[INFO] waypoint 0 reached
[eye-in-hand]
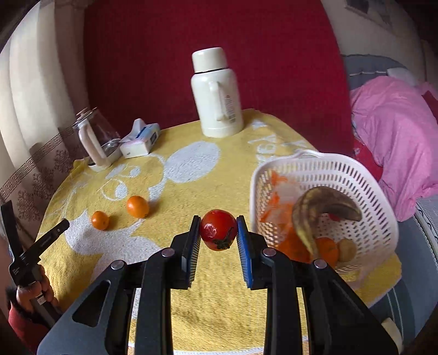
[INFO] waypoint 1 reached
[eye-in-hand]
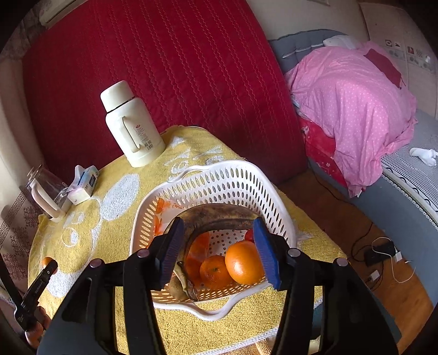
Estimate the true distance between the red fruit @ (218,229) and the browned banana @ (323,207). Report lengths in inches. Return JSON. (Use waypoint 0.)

{"answer_in": 4.4}

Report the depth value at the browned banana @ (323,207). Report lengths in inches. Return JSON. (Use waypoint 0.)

{"answer_in": 5.7}

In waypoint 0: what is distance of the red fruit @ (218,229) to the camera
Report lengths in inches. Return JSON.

{"answer_in": 4.2}

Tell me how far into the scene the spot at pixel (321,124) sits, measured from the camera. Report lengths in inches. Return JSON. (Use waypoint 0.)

{"answer_in": 33.8}

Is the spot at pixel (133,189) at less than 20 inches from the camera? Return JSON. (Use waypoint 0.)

{"answer": true}

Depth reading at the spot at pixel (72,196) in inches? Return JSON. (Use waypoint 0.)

{"answer_in": 14.1}

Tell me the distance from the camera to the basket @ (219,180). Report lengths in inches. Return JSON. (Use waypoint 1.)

{"answer_in": 9.0}

